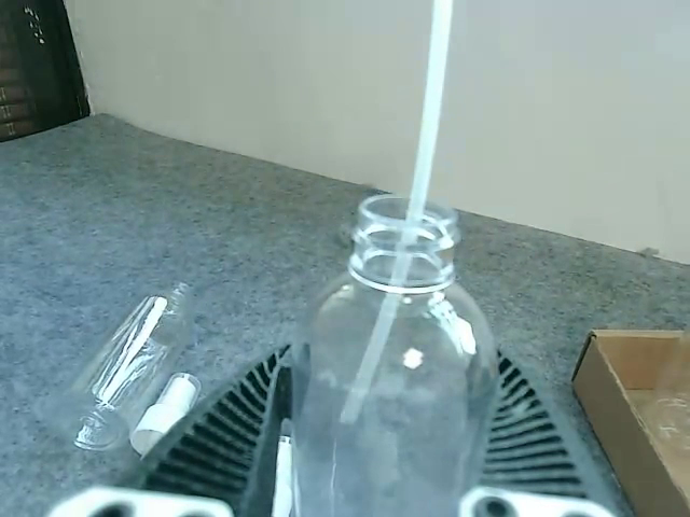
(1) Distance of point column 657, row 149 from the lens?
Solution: 38.1 cm
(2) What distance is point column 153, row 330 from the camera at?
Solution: 27.6 cm
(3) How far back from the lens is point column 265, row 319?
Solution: 33.1 cm
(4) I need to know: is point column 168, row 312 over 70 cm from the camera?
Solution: no
